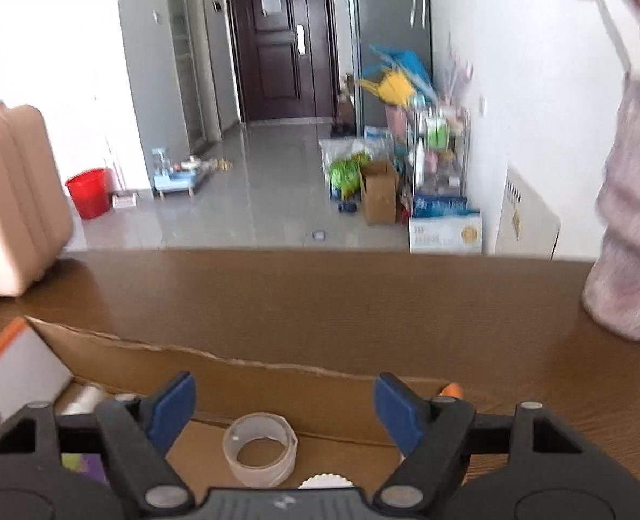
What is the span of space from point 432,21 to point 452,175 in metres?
1.303

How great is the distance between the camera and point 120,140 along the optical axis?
245.7 cm

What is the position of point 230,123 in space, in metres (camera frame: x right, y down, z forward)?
(-0.976, -1.535, 4.225)

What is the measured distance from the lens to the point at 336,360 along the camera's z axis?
1.051 feet

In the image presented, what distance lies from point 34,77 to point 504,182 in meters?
3.063

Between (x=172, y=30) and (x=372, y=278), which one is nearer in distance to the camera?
(x=372, y=278)

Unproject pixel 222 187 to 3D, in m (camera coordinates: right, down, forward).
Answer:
(-0.710, -0.539, 2.852)

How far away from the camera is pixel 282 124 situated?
14.416 ft

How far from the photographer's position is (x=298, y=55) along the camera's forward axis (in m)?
4.083

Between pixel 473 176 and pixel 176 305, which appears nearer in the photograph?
pixel 176 305

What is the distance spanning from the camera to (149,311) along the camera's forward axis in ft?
1.251

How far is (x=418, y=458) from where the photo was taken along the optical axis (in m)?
0.067

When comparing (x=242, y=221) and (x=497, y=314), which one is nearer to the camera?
(x=497, y=314)

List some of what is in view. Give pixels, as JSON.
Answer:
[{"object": "clear tape roll", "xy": [261, 448]}, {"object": "white ridged lid", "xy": [328, 482]}]

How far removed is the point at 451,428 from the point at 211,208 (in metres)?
2.581

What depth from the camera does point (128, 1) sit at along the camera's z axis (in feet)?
6.823

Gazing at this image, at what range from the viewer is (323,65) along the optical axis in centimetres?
413.4

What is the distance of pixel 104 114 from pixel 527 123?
2.545 m
